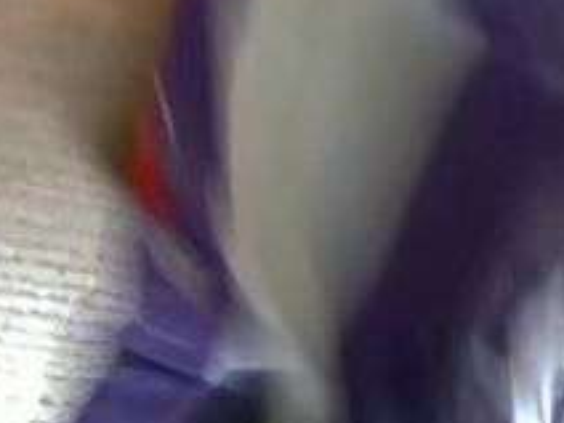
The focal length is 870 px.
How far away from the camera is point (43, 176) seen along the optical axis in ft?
0.597

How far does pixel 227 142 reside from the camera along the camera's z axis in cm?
17.6

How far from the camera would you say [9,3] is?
0.170m

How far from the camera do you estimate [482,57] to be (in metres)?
0.178

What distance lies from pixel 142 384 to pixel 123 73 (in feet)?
0.223

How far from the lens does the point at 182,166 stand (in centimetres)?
17.9

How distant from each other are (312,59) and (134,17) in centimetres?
3.6

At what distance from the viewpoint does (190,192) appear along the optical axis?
0.587ft

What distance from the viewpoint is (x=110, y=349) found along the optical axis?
196 mm

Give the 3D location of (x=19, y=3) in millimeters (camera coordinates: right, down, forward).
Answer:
(-49, -40, 170)

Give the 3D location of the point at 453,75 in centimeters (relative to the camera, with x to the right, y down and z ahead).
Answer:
(3.6, -2.9, 17.8)

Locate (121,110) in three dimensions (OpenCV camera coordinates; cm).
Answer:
(-3.2, -2.1, 18.0)

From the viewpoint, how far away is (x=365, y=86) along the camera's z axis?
17.7cm

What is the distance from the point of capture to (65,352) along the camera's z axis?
19.6 cm
